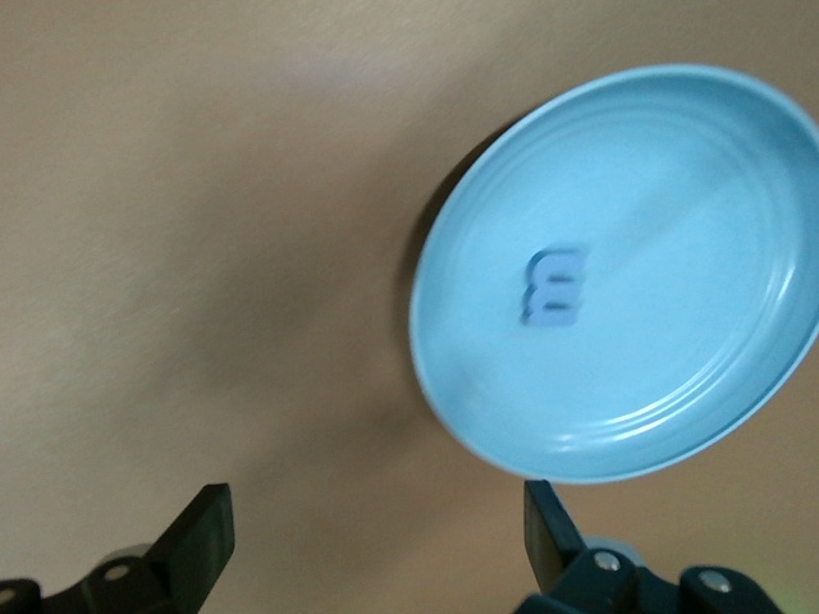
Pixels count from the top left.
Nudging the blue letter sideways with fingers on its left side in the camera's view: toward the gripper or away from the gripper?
away from the gripper
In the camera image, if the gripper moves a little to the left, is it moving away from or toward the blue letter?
away from
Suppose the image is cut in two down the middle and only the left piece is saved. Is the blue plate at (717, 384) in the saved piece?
no
